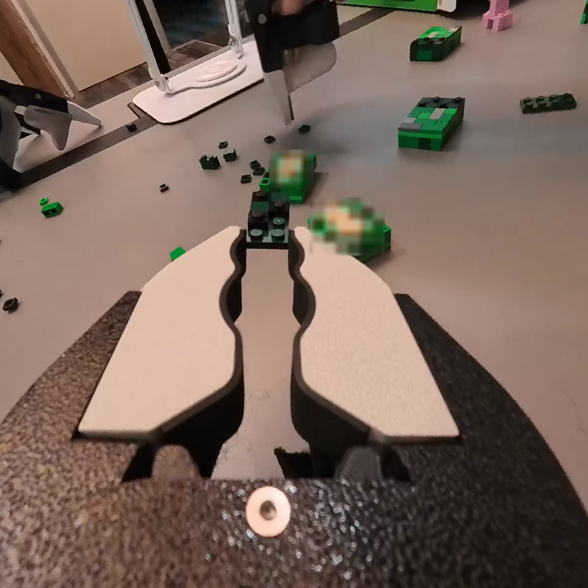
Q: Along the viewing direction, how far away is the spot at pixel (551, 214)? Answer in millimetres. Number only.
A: 213
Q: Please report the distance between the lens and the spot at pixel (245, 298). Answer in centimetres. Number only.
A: 21.7
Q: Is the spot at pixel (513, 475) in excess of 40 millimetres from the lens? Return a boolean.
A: True
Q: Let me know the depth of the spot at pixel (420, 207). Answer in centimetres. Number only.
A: 23.7
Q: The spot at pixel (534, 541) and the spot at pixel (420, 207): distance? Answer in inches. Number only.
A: 8.2
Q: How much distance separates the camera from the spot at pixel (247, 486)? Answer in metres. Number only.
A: 0.055
